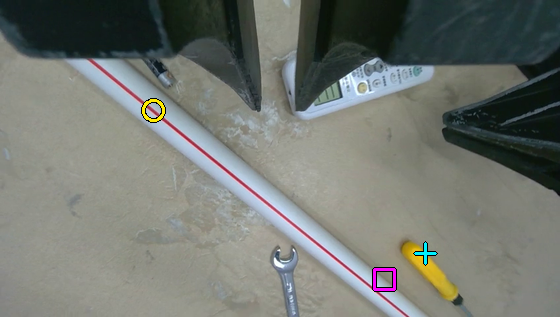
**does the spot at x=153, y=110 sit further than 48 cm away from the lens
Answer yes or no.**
No

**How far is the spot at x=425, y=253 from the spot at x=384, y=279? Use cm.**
They're about 4.9 cm apart.

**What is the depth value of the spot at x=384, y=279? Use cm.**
Looks like 29.3 cm.

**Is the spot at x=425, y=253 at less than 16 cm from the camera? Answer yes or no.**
No

